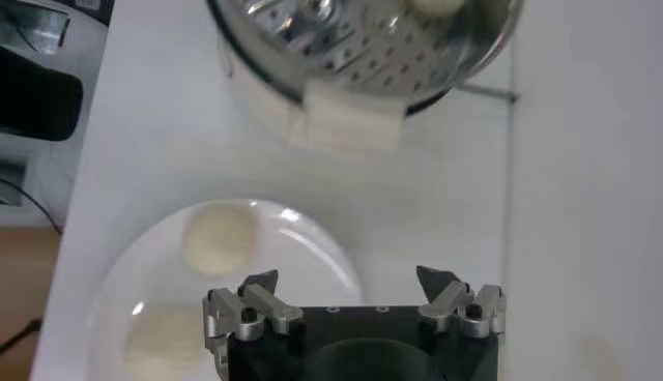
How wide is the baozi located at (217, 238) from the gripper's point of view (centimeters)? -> Best guess: 8.5 centimeters.
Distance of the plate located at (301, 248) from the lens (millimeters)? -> Estimated at 433 millimeters.
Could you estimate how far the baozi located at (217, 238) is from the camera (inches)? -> 16.1 inches from the camera.
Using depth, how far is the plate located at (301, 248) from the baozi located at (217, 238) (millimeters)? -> Close to 104 millimeters.
